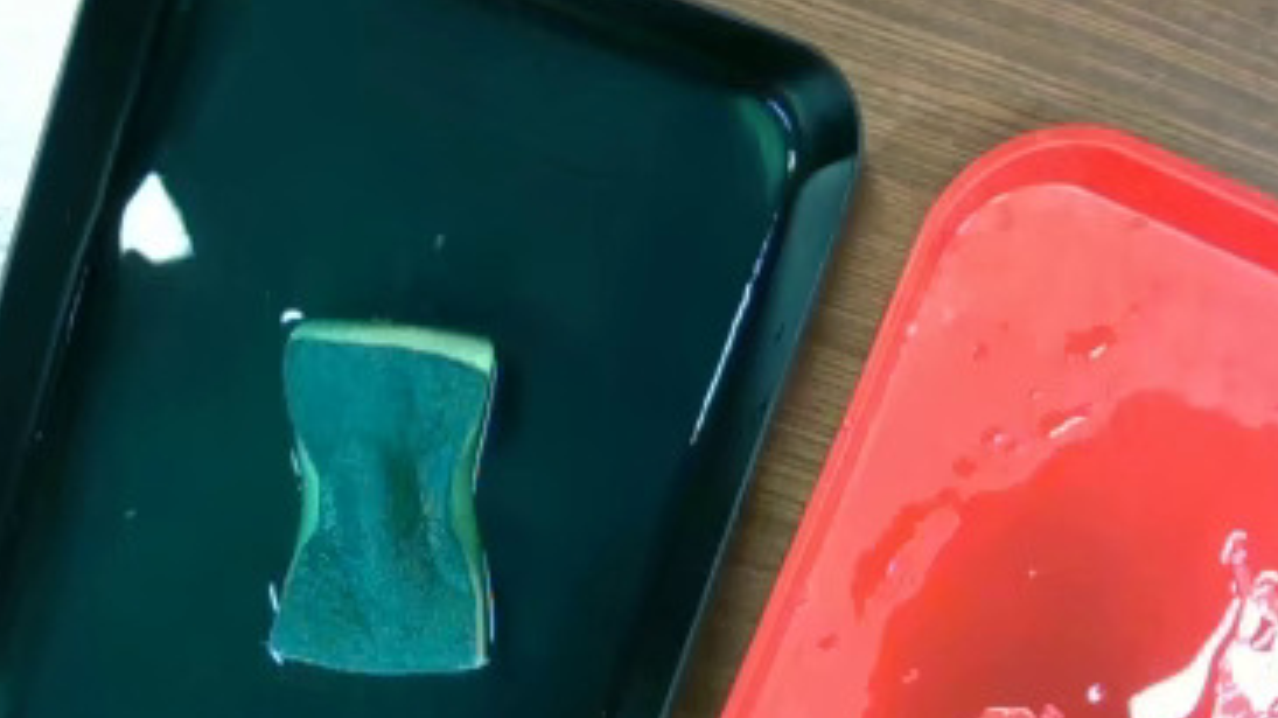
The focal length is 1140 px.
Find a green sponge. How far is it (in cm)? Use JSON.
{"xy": [390, 383], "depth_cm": 28.4}
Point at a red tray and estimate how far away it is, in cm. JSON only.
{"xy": [1262, 516], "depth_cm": 34.5}
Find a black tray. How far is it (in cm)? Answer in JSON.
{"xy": [442, 134], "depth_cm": 30.5}
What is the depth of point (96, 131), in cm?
28.4
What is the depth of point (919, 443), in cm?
33.1
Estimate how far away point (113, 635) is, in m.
0.31
